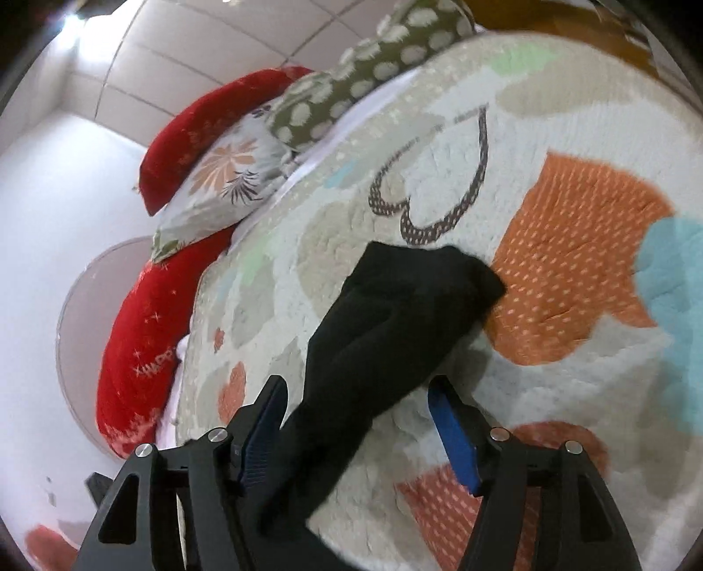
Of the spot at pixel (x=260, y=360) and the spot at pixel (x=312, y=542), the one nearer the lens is the spot at pixel (x=312, y=542).
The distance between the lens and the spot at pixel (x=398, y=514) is 108 millimeters.
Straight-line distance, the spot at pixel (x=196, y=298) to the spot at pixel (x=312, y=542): 566 millimeters.
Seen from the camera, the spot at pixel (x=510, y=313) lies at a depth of 106 millimeters.
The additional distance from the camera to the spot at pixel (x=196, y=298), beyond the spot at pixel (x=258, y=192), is 96 millimeters.
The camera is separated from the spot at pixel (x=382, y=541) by 106 millimeters.
